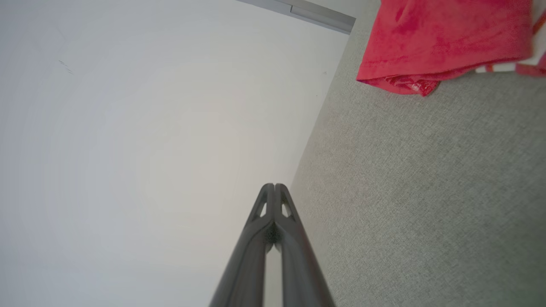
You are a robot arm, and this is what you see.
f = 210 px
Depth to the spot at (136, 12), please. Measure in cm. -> 47
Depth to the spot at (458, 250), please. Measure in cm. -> 13
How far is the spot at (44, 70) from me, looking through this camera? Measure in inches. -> 19
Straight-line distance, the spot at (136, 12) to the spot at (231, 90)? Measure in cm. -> 28
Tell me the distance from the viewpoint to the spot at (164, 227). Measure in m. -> 0.71
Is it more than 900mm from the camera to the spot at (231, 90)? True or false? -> False
